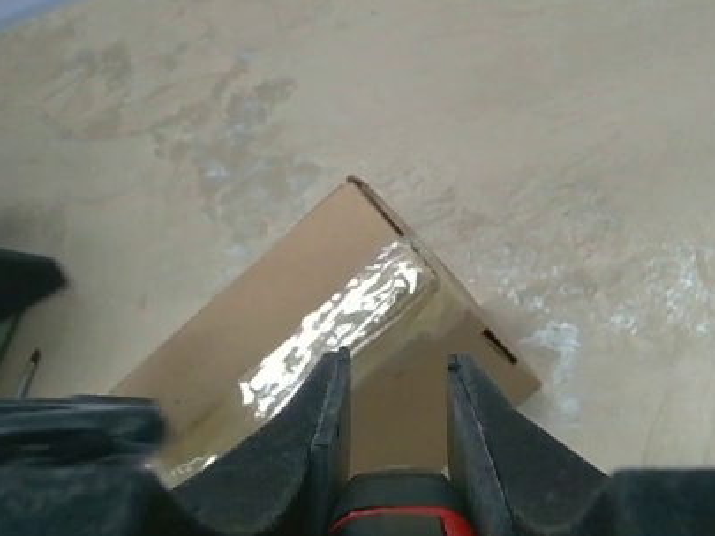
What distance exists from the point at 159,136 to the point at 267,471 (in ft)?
1.842

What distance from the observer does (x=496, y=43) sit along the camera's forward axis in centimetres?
51.1

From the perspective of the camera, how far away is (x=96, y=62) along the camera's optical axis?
680 mm

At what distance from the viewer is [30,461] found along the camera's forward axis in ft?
0.610

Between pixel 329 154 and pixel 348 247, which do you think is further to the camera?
pixel 329 154

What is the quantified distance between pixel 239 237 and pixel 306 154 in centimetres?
7.5

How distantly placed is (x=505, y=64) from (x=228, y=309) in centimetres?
29.5

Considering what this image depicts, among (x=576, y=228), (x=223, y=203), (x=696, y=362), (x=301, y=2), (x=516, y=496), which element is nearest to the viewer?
(x=516, y=496)

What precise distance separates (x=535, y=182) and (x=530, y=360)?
11.1cm

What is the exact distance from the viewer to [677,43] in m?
0.456

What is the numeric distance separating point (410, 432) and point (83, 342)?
33.0 cm

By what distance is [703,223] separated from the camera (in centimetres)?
41.2

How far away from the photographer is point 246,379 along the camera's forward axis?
0.280 m

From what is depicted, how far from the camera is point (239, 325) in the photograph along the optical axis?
0.956ft

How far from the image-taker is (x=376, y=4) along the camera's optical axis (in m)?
0.569

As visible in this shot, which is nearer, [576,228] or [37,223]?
[576,228]

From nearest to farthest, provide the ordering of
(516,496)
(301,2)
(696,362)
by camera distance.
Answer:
(516,496) < (696,362) < (301,2)

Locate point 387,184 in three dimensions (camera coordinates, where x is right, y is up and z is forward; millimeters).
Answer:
(21, 56, 508)

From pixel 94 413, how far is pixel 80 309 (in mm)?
412

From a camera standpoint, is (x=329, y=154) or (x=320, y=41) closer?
(x=329, y=154)

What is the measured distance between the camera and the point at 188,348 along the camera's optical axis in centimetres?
29.9

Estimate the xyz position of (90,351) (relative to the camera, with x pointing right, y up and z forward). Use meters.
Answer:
(-0.188, -0.059, 0.562)

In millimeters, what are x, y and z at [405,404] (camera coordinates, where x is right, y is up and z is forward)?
(19, -53, 303)
